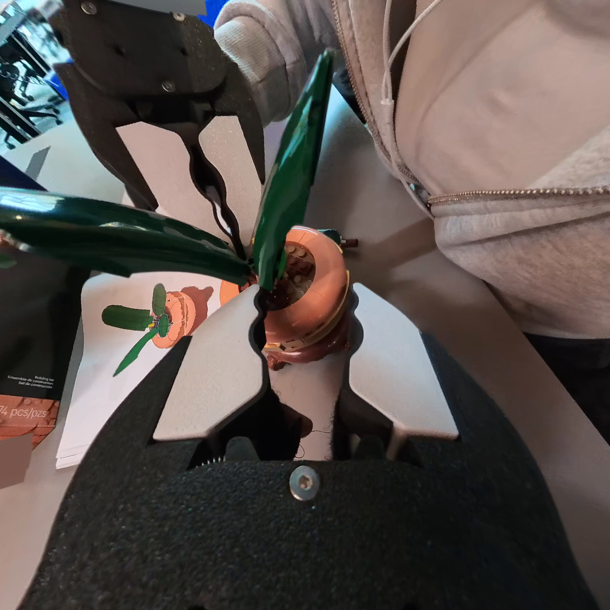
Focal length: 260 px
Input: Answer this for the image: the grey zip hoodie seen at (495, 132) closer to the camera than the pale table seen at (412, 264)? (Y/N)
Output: Y
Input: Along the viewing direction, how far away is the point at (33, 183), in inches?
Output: 11 inches
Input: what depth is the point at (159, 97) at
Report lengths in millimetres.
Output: 130 millimetres
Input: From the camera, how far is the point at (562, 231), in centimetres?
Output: 11 centimetres
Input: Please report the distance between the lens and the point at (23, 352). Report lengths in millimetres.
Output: 228 millimetres
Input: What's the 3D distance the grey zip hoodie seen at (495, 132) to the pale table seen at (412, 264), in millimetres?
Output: 95 millimetres
